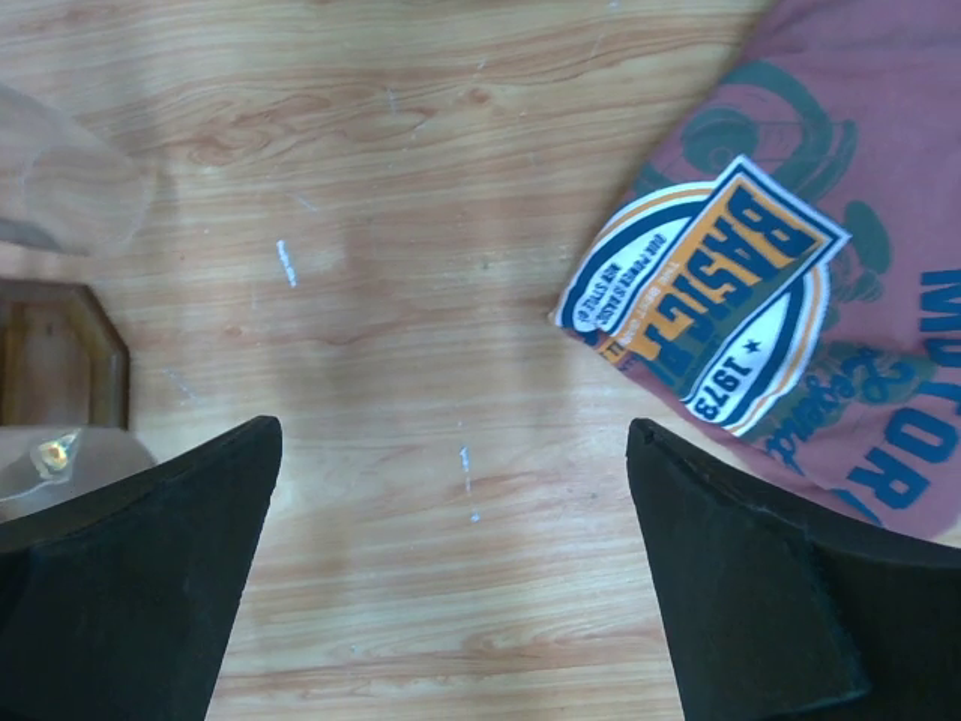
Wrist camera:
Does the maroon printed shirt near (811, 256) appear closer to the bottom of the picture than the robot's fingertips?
no

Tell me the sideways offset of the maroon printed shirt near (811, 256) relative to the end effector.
16.2cm right

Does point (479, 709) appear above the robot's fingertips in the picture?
no

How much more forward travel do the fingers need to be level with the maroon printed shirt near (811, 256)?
12.7cm

